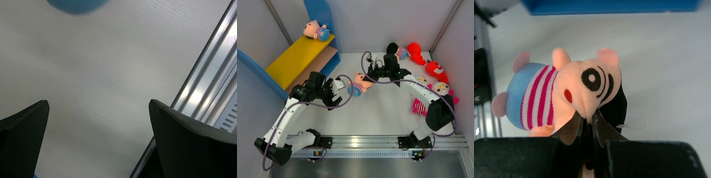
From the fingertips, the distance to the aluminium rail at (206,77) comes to 28.8 centimetres.
